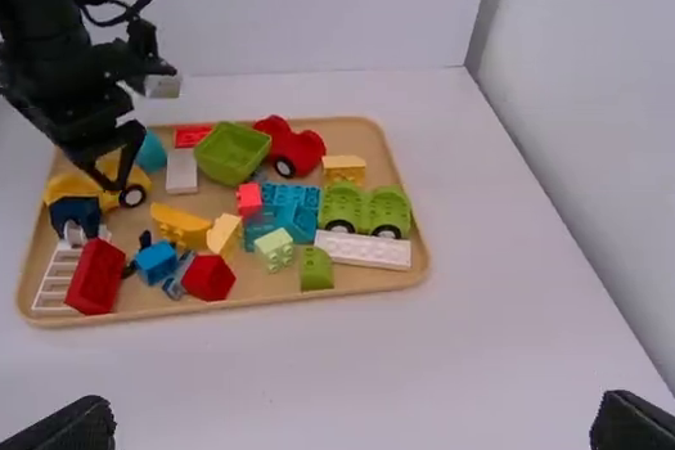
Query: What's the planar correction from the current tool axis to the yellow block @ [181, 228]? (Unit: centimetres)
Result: The alignment correction needed for the yellow block @ [181, 228] in the end effector's frame is 16.2 centimetres to the left and 12.4 centimetres down.
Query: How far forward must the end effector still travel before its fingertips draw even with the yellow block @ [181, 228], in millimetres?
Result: I'd say 355 millimetres.
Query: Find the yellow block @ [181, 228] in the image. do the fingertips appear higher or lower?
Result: The fingertips are lower in the image.
